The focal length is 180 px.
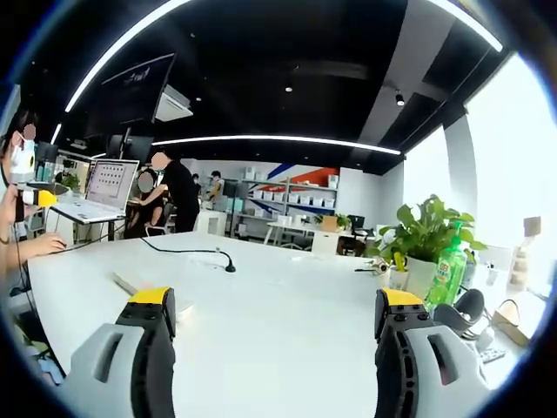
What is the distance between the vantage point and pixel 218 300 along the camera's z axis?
1.244 ft

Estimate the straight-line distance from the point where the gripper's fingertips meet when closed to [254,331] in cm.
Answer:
24.2

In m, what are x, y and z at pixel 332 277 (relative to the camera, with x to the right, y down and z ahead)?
(0.218, 0.267, 0.657)

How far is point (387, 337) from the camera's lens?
57 mm

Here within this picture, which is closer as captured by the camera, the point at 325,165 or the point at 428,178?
the point at 428,178

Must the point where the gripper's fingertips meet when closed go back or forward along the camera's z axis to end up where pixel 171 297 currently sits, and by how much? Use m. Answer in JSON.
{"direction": "back", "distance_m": 0.033}

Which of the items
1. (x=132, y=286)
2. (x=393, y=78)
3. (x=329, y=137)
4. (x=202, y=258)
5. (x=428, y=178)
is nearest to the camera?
(x=132, y=286)

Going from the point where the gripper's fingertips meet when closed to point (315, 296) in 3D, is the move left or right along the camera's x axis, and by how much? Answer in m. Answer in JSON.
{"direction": "right", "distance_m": 0.102}

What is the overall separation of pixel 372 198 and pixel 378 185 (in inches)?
18.82

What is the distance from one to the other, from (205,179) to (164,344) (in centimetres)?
635.2

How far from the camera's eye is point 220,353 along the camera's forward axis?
208mm

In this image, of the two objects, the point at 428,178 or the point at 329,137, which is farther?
the point at 329,137

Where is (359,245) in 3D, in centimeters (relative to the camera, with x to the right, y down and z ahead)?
(158.6, 68.7, 316.9)

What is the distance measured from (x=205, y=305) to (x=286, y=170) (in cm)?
543.9

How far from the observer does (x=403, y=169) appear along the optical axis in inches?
137.07

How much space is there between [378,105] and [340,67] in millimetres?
863

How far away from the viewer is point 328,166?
5352 mm

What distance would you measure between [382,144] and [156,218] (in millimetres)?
4492

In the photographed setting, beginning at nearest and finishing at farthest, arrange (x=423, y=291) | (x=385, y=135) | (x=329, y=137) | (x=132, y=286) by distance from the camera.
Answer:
(x=132, y=286)
(x=423, y=291)
(x=385, y=135)
(x=329, y=137)

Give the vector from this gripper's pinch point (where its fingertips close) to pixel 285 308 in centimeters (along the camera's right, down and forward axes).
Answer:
(1.3, 18.4, 26.6)

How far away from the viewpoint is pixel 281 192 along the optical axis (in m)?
5.430

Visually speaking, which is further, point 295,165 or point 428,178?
point 295,165

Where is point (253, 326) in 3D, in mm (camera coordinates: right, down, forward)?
(-43, 229, 301)

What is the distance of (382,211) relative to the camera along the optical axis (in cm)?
456.0

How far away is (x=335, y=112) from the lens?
9.774 feet

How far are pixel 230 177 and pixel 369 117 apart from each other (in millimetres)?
4521

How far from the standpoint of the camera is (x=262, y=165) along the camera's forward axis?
18.834ft
